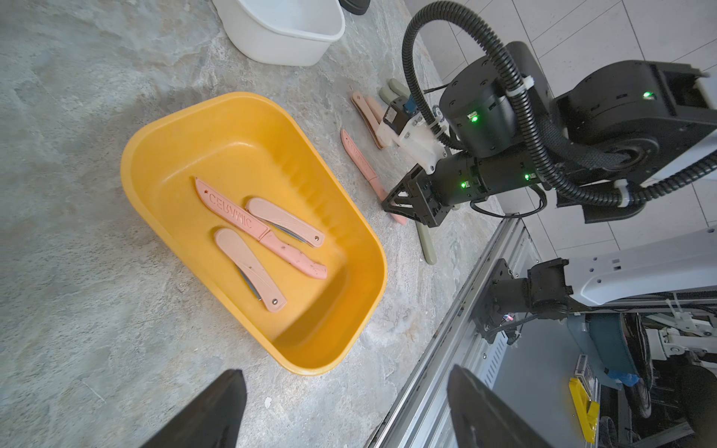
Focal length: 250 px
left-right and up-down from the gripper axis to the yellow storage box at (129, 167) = 15.3cm to the left, then 4.8cm up
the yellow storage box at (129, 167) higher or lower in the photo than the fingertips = higher
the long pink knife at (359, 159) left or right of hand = right
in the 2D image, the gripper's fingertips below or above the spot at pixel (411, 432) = above
